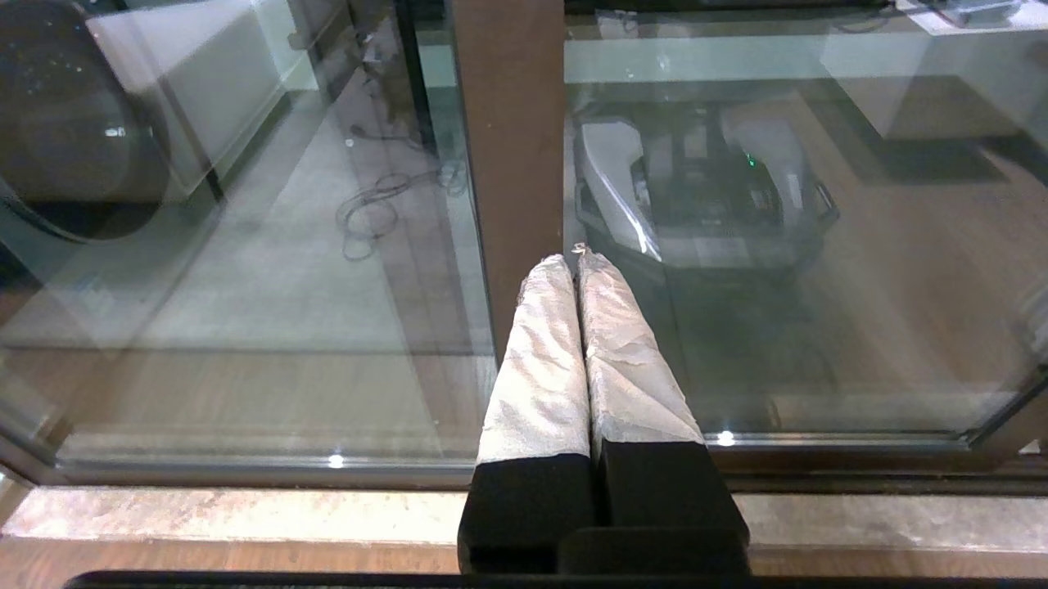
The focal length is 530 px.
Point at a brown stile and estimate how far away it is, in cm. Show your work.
Pixel: (507, 148)
Opposite edges: (471, 181), (563, 171)
Apparent size = √((563 - 471)² + (181 - 171)²) = 93 px
Actual size ≈ 8.2 cm
Depth = focal length × actual size / apparent size = 530 × 8.2 / 93 = 46.7 cm
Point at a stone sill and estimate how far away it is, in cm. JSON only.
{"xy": [246, 516], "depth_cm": 93.0}
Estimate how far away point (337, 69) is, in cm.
43.4
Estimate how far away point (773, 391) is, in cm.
83.6
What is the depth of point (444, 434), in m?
0.929
